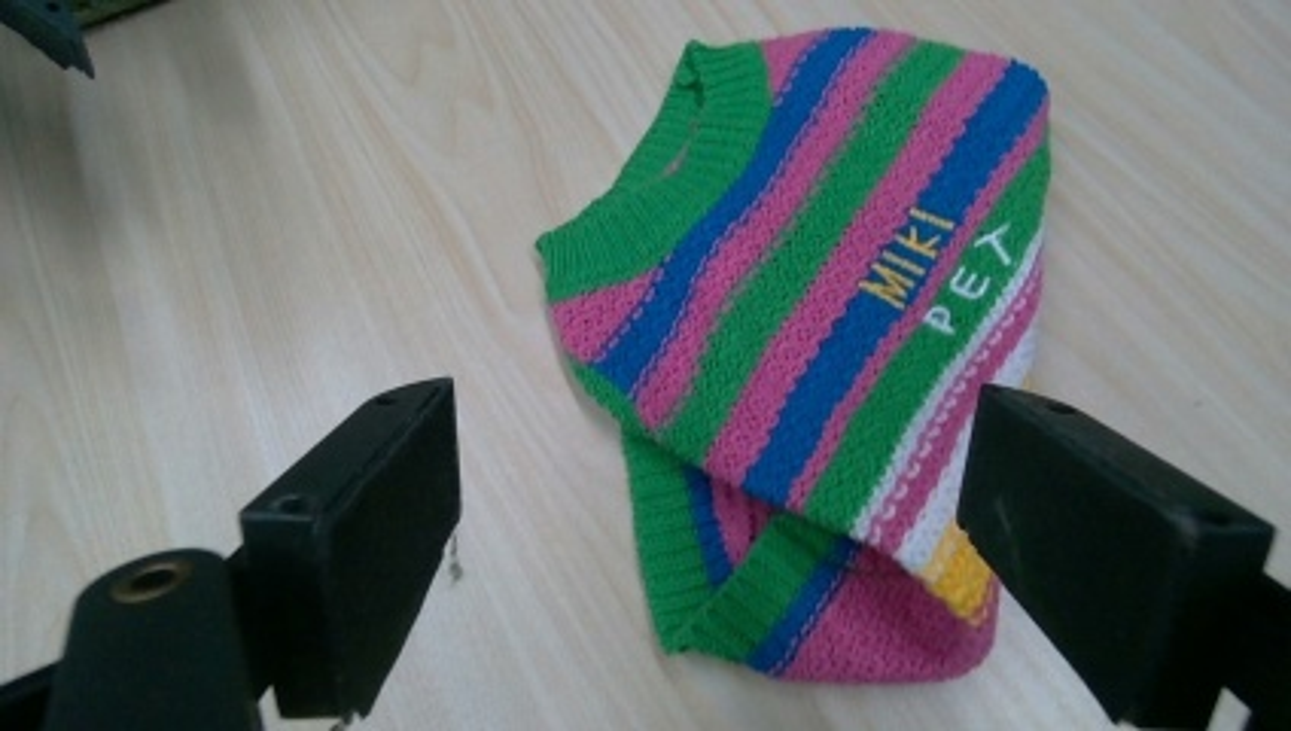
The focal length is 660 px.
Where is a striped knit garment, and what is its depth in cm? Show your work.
Location: (796, 269)
Edge pixels: (557, 333), (1025, 369)
Size in the image = √((1025 − 557)² + (369 − 333)²) = 469 px
Actual size ≈ 13.2 cm
Depth = focal length × actual size / size in the image = 660 × 13.2 / 469 = 18.6 cm
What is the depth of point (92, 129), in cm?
26.9
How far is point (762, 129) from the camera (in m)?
0.220
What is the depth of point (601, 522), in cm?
19.0
